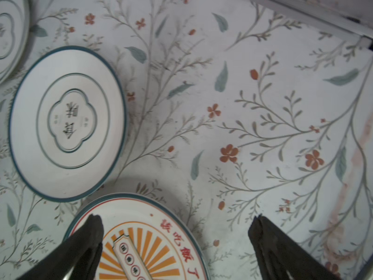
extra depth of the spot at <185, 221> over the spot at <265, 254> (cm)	8.7
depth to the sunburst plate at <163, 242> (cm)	17.2
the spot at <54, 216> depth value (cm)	20.6
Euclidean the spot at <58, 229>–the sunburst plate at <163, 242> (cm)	14.9
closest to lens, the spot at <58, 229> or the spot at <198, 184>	spot at <198, 184>
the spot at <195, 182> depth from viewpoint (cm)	17.3
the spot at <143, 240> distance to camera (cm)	17.8
